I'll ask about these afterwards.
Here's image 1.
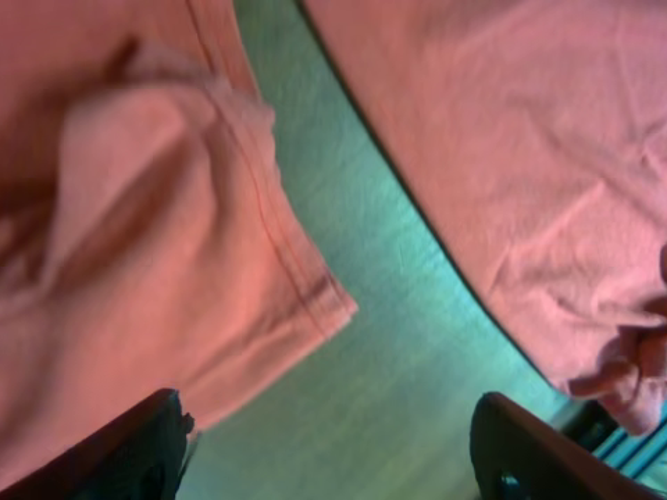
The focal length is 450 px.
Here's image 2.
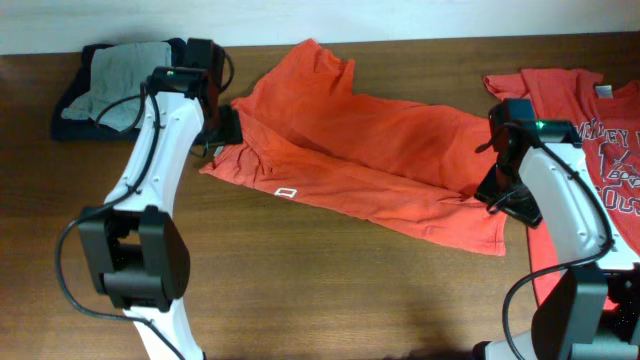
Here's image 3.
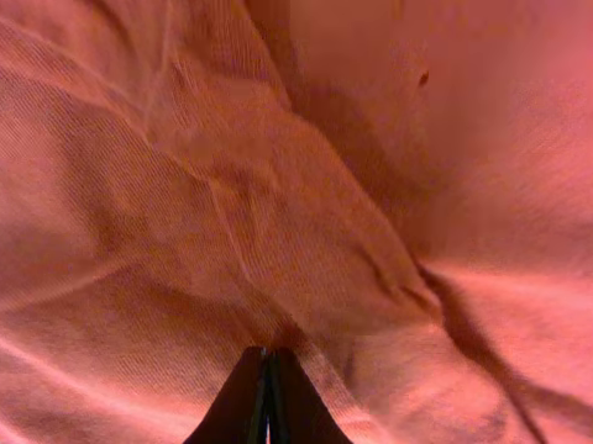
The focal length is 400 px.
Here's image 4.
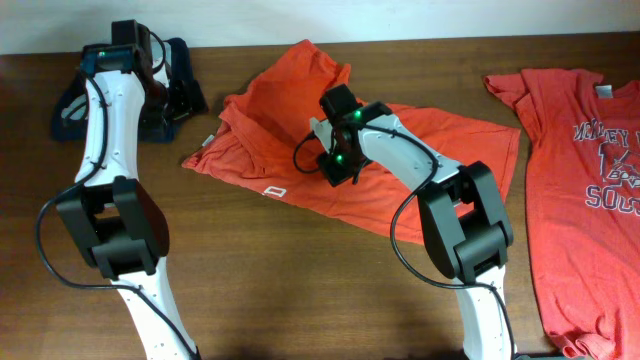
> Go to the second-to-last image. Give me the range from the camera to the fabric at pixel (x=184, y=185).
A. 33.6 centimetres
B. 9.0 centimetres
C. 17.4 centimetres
B
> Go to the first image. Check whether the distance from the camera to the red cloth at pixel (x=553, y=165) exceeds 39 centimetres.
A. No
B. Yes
A
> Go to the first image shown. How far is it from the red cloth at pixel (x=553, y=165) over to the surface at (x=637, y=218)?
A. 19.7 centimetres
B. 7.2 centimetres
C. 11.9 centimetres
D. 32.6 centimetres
B
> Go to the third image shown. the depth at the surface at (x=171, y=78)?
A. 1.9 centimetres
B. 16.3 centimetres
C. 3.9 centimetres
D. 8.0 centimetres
D
